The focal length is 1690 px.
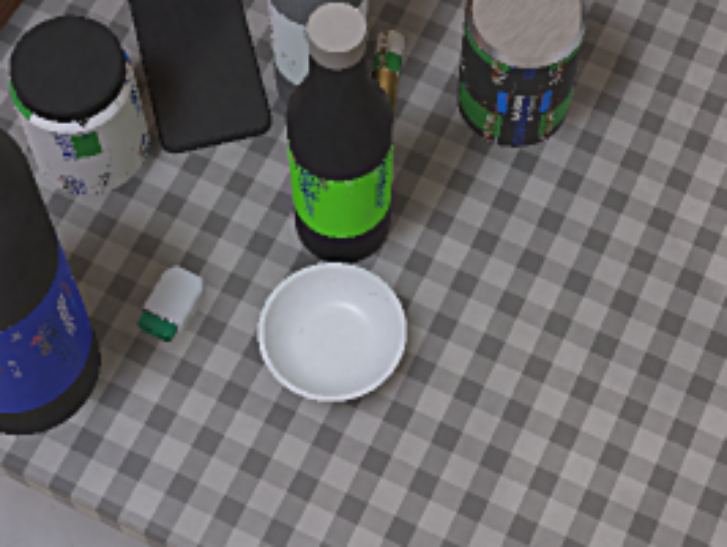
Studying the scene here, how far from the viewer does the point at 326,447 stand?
1.012 meters

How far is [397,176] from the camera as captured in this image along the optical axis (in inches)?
42.66

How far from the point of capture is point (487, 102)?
104.5 cm

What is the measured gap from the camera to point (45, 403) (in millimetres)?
980

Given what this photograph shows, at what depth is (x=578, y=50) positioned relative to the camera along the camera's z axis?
100.8cm

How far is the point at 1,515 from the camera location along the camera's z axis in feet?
6.013
